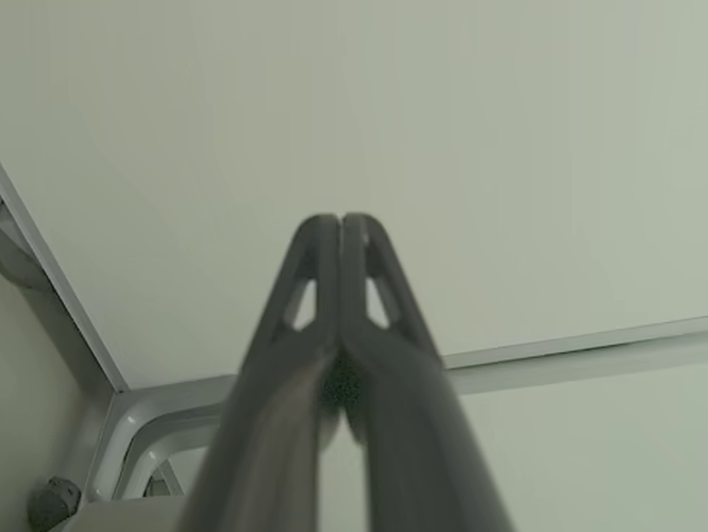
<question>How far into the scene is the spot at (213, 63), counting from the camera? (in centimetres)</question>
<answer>Approximately 70.0 centimetres.</answer>
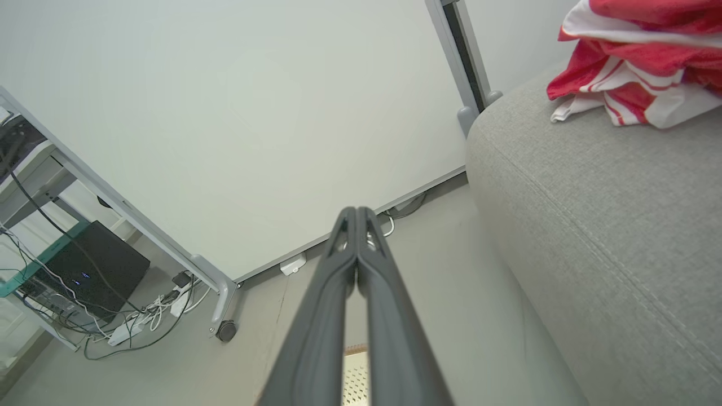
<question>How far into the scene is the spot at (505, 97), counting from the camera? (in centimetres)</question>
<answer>Approximately 43.0 centimetres.</answer>
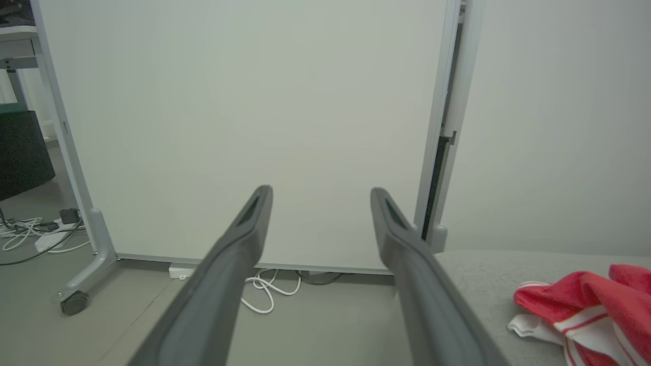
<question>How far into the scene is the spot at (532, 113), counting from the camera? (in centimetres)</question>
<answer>Approximately 56.5 centimetres.</answer>
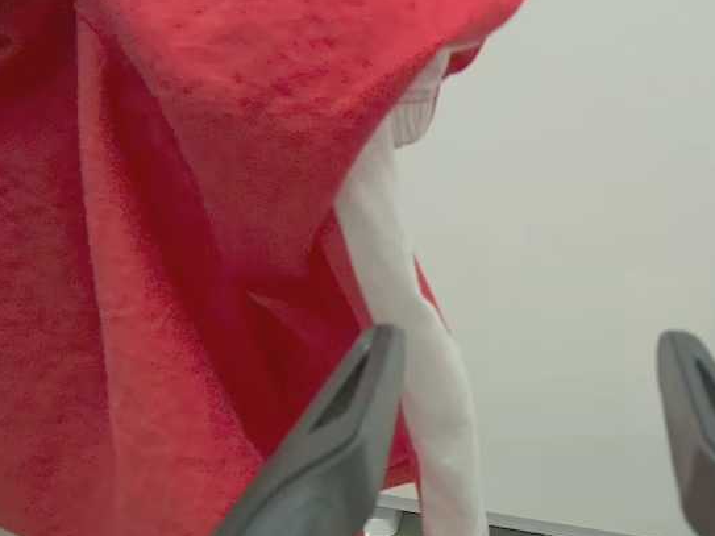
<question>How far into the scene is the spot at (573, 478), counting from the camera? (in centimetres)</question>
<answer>Approximately 74.4 centimetres.</answer>
